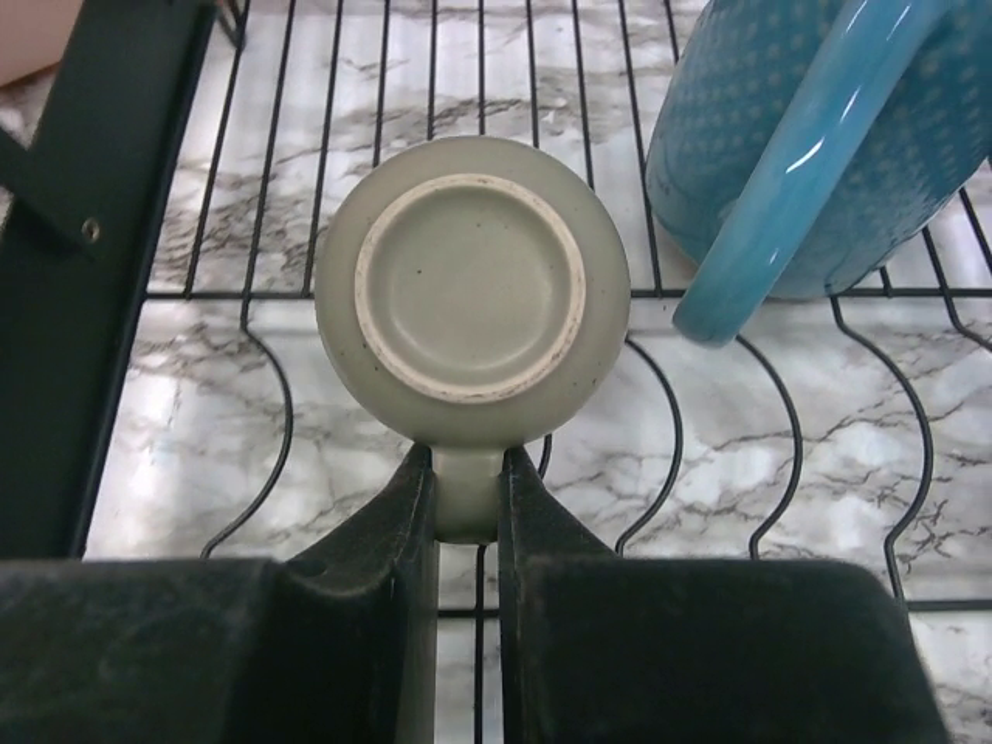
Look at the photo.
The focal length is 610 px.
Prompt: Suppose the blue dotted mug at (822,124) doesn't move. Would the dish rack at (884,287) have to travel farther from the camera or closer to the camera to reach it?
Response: Closer.

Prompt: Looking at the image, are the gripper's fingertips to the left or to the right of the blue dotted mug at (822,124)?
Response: Left.

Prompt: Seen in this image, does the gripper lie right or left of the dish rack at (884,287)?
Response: Left.

